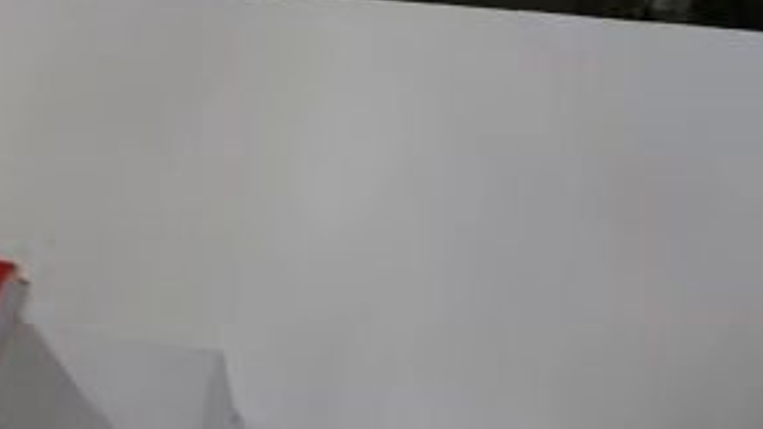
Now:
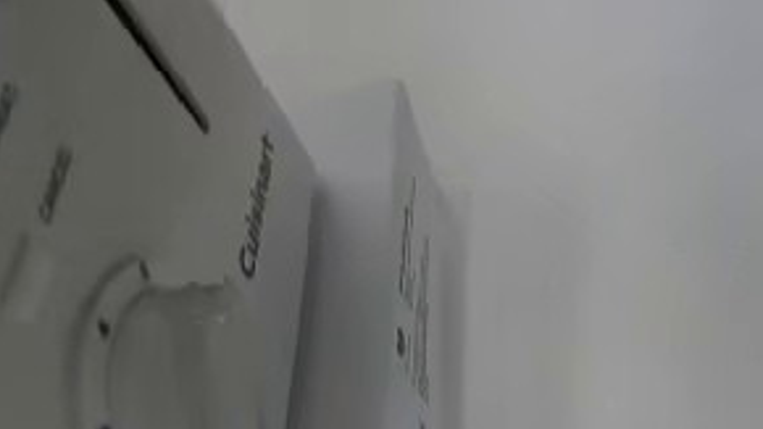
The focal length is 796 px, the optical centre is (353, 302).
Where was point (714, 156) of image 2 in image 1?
[461, 409]
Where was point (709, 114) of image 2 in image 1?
[461, 369]
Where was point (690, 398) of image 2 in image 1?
out of view
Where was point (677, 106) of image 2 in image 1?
[439, 356]
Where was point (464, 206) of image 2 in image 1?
[257, 418]
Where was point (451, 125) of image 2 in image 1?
[254, 332]
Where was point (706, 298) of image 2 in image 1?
out of view
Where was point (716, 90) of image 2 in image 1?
[470, 348]
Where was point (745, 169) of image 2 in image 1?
[483, 426]
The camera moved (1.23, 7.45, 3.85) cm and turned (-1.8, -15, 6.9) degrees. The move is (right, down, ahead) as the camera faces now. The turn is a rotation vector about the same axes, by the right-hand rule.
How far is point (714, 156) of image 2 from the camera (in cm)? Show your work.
In image 1: (461, 409)
Lens distortion: small
Corrected for the turn = (461, 409) rotated by (1.8, 15, -6.9) degrees = (697, 363)
Disparity in y = 363 - 156 = 207 px
Pixels from centre = 363 - 302 = 61 px
Depth = (focal length * move down - pixels from centre * move ahead) / disparity = (796 * 7.45 - 61 * 3.85) / 207 = (5930.2 - 234.85) / 207 = 5695.35 / 207 = 27.5 cm
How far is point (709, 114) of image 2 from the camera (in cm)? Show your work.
In image 1: (461, 369)
Lens distortion: small
Corrected for the turn = (461, 369) rotated by (1.8, 15, -6.9) degrees = (692, 320)
Disparity in y = 320 - 114 = 206 px
Pixels from centre = 320 - 302 = 18 px
Depth = (focal length * move down - pixels from centre * move ahead) / disparity = (796 * 7.45 - 18 * 3.85) / 206 = (5930.2 - 69.3) / 206 = 5860.9 / 206 = 28.5 cm
